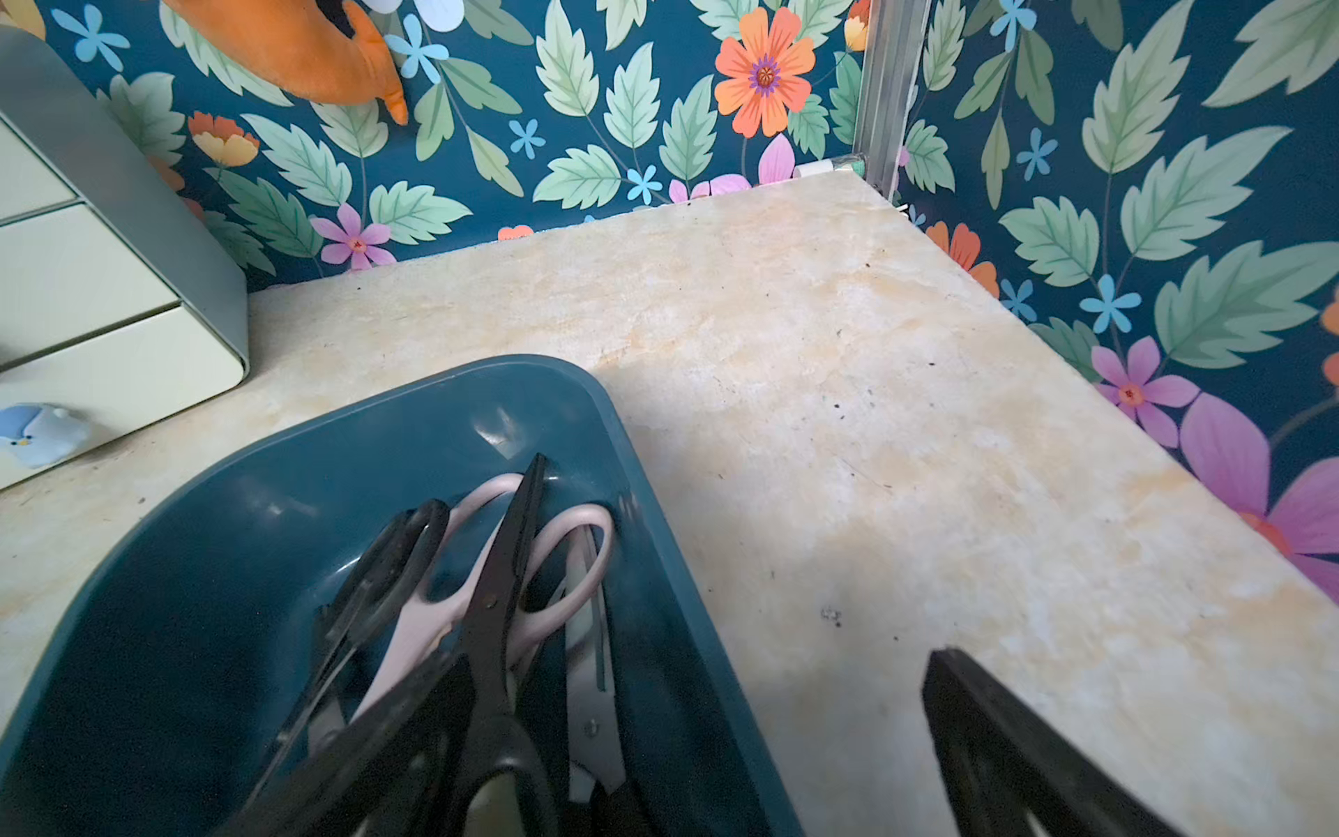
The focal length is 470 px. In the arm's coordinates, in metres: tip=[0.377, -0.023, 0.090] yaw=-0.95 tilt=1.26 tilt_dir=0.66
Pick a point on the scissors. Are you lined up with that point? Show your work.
Scissors: at (493, 615)
Where the gripper would land if lowered vertically: (698, 702)
Offset right in the picture: about -0.069 m
Offset up in the picture: about 0.031 m
Picture right, in the arm's axes = (cos(yaw), sin(yaw)) = (cos(-0.95), sin(-0.95)) = (0.582, -0.813)
Picture up, in the arm's axes = (-sin(yaw), cos(yaw)) = (0.813, 0.582)
Move = offset right * picture right + offset up * picture up = -0.069 * (0.582, -0.813) + 0.031 * (0.813, 0.582) = (-0.015, 0.074) m
Target = tip + move = (0.377, -0.023) + (-0.015, 0.074) = (0.362, 0.051) m
Distance to move = sqrt((-0.015)^2 + 0.074^2) = 0.076 m
Lined up (within 0.02 m)? 0.076 >= 0.02, so no
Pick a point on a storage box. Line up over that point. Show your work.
Storage box: at (165, 653)
Where the gripper would land if lowered vertically: (698, 702)
Offset right in the picture: about -0.171 m
Offset up in the picture: about 0.020 m
Picture right, in the arm's axes = (cos(yaw), sin(yaw)) = (cos(-0.95), sin(-0.95)) = (0.582, -0.813)
Picture up, in the arm's axes = (-sin(yaw), cos(yaw)) = (0.813, 0.582)
Move = offset right * picture right + offset up * picture up = -0.171 * (0.582, -0.813) + 0.020 * (0.813, 0.582) = (-0.083, 0.151) m
Target = tip + move = (0.377, -0.023) + (-0.083, 0.151) = (0.294, 0.128) m
Distance to move = sqrt((-0.083)^2 + 0.151^2) = 0.172 m
Lined up before the move (within 0.02 m)? 0.172 >= 0.02, so no
